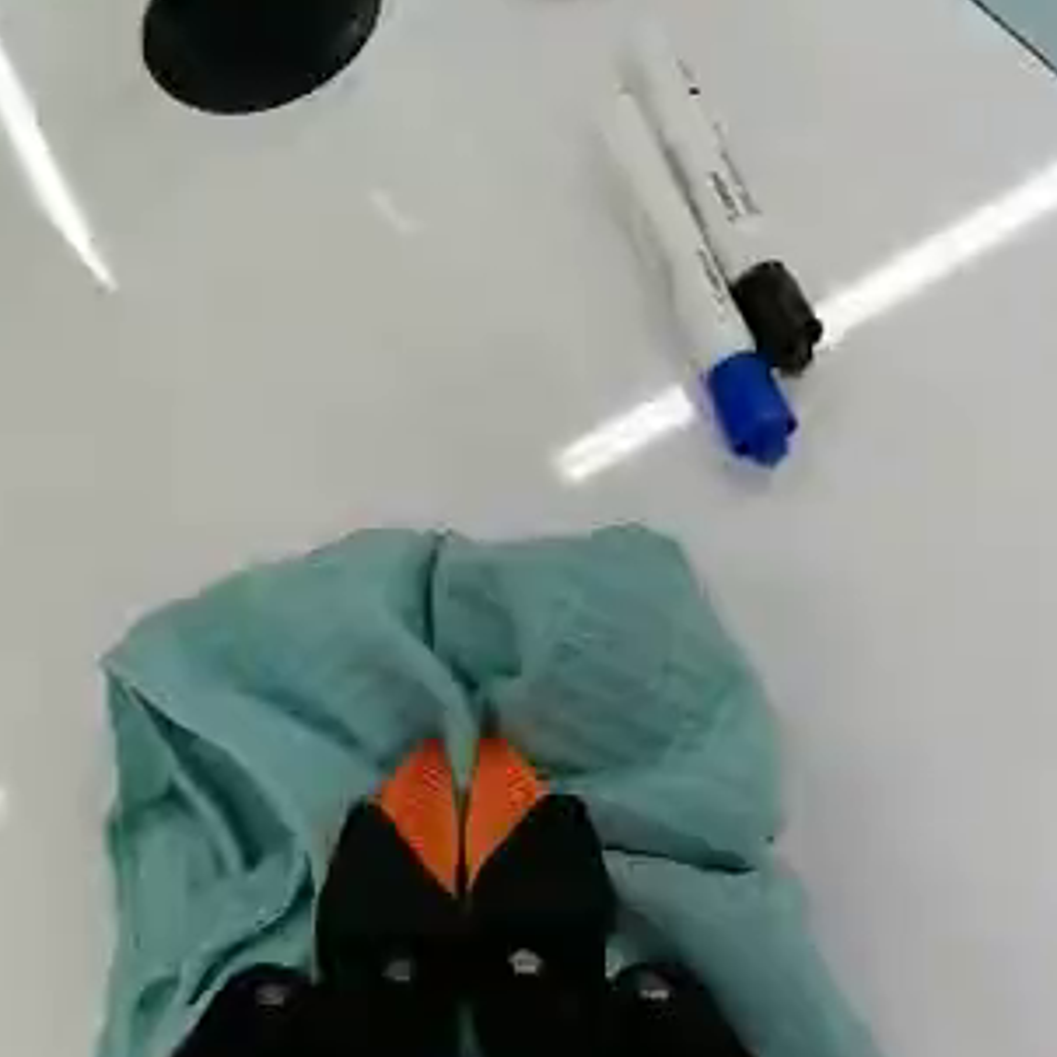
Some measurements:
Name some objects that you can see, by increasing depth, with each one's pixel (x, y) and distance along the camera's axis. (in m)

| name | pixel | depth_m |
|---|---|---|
| blue marker | [754, 414] | 0.222 |
| black marker | [785, 330] | 0.226 |

